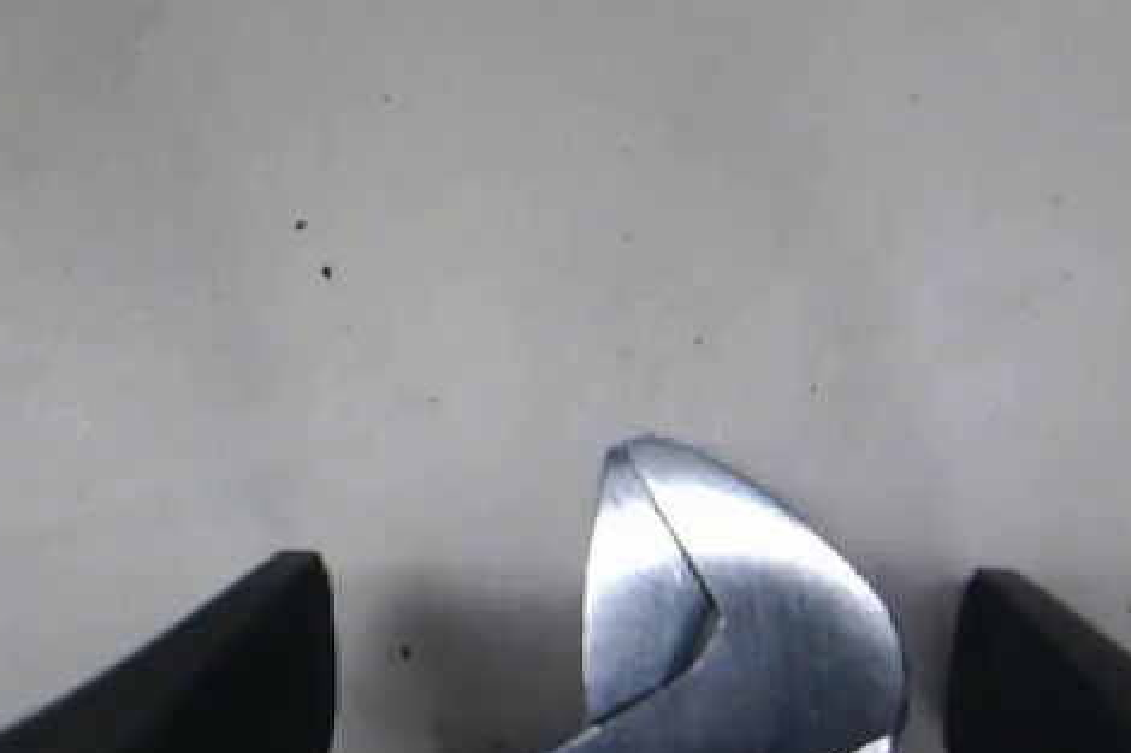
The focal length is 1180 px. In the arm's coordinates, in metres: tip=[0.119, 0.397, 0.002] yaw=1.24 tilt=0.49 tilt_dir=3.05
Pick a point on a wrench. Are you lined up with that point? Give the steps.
Wrench: at (742, 727)
Spot straight below the gripper: (628, 684)
Gap right in the image ≈ 0.012 m
Gap up in the image ≈ -0.004 m
Image right, in the arm's axes = (cos(yaw), sin(yaw)) = (cos(1.24), sin(1.24)) = (0.325, 0.946)
Image up, in the arm's axes = (-sin(yaw), cos(yaw)) = (-0.946, 0.325)
Move = gap right × image right + gap up × image up = 0.012 × (0.325, 0.946) + (-0.004) × (-0.946, 0.325) = (0.008, 0.010) m
Target = tip + move = (0.119, 0.397) + (0.008, 0.010) = (0.127, 0.407) m
Length of the move = √(0.008² + 0.010²) = 0.013 m
Lined up (within 0.02 m)? 0.013 < 0.02, so yes
